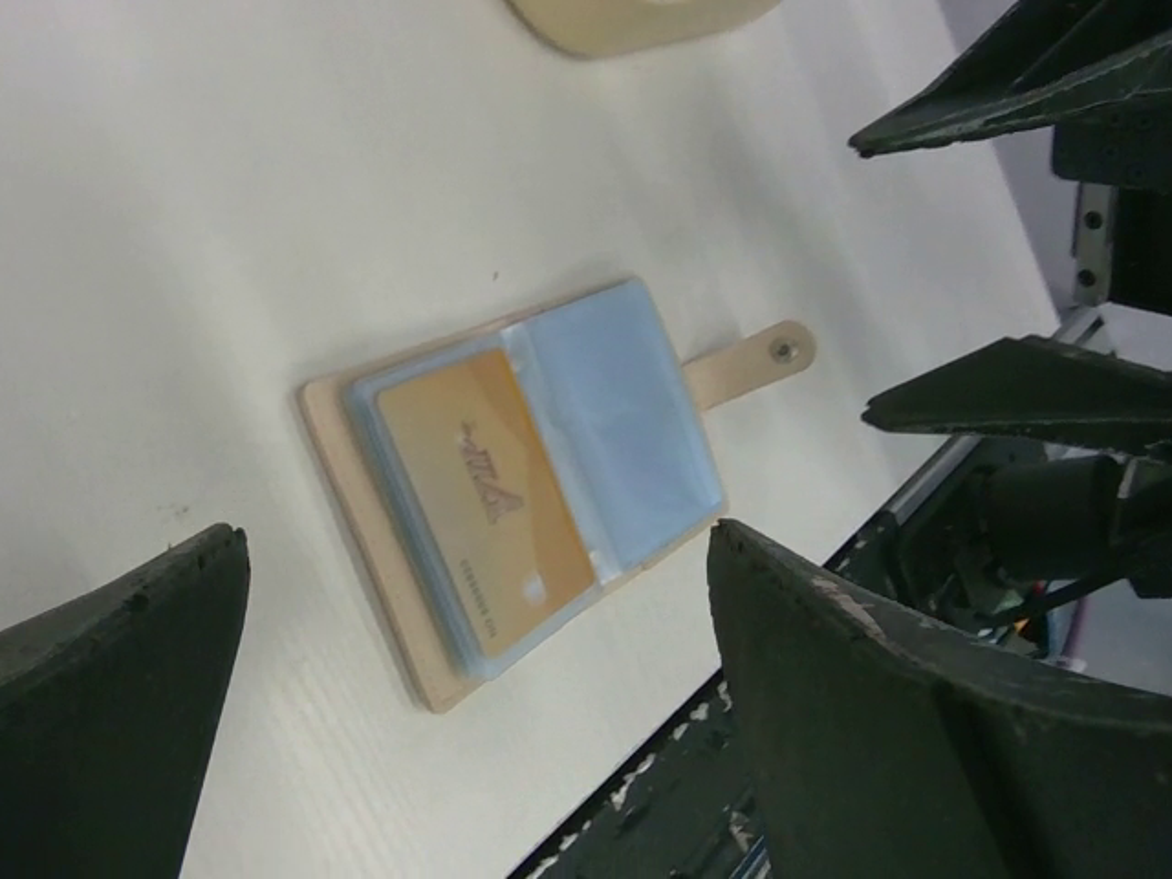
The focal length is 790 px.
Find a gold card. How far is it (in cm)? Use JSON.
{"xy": [453, 412], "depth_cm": 24.2}
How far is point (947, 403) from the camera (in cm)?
25.0
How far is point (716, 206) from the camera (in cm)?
35.7
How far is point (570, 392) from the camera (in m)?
0.279
